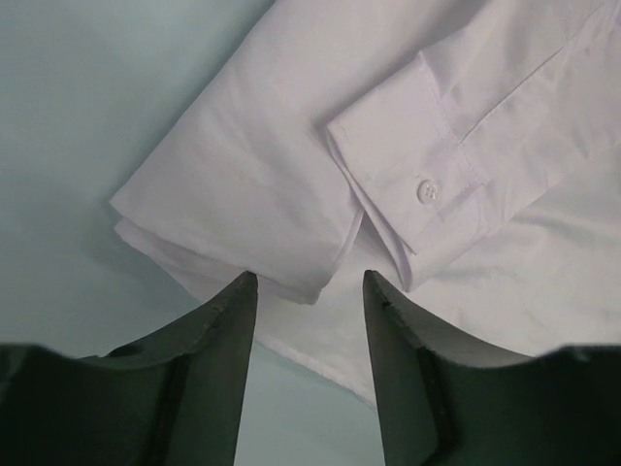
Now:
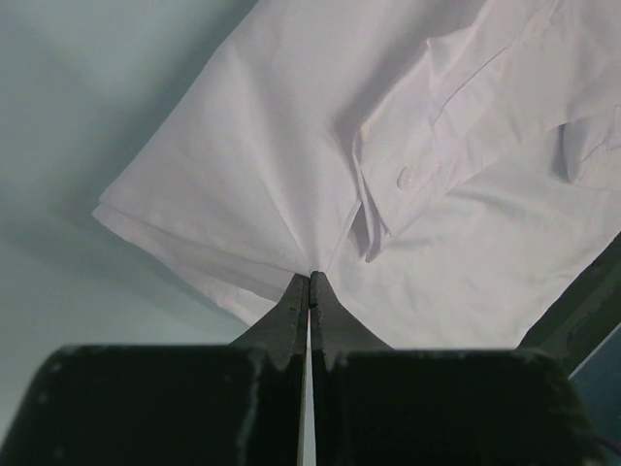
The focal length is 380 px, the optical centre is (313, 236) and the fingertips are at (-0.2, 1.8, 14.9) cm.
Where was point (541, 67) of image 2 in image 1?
[607, 73]
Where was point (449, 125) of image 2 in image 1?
[492, 140]
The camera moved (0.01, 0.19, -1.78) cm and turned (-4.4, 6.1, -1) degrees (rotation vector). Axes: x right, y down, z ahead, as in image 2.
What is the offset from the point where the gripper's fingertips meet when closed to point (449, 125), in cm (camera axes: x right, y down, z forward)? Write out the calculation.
Match in image 1: (492, 140)
Lens distortion: small
Without the rotation = (492, 140) rotated by (4.4, -6.1, 1) degrees = (450, 116)
Parallax in y = 116 − 125 = -9 px, too small to triangulate
Estimated depth ≈ 21.0 cm
Right of the camera = (x − centre x) × depth ÷ focal length = (449 − 313) × 21.0 ÷ 380 = 7.5 cm
Down from the camera = (y − centre y) × depth ÷ focal length = (125 − 236) × 21.0 ÷ 380 = -6.1 cm
Offset = (right, down, depth) − fingertips = (7.5, -6.1, 21.0) − (-0.2, 1.8, 14.9) = (7.7, -7.9, 6.1) cm
Between the fingers? no
